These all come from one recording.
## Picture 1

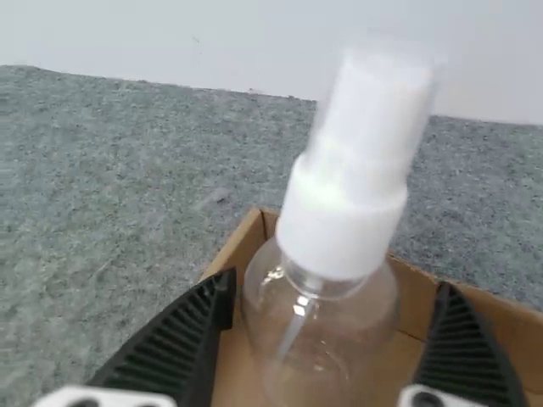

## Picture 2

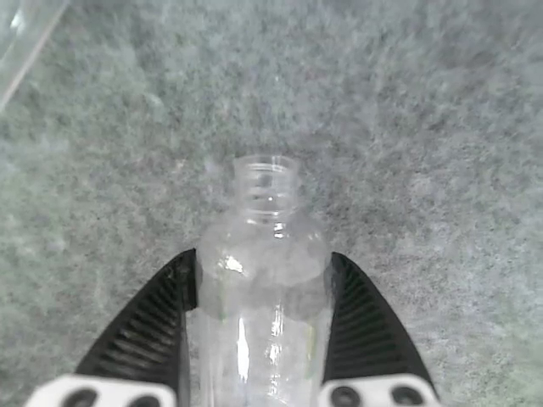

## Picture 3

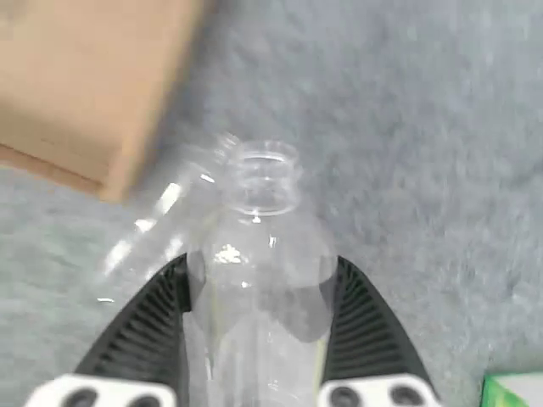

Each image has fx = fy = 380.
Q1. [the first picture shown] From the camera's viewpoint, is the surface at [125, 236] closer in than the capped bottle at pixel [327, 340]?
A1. no

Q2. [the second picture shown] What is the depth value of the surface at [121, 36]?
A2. 11.6 cm

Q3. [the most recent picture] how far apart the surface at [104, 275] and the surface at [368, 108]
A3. 19.8 cm

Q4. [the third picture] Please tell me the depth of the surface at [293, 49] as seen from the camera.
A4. 24.7 cm

